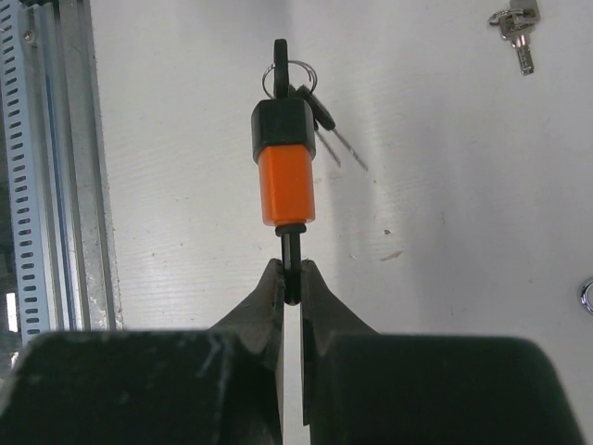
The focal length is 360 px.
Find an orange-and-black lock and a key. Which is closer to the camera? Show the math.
Orange-and-black lock: pixel (283, 133), depth ~ 12.0 cm
Key: pixel (515, 32), depth ~ 21.7 cm
Compare the depths: 12.0 < 21.7
Answer: orange-and-black lock
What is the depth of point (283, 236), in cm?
12.5
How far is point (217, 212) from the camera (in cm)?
28.3
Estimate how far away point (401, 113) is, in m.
0.24
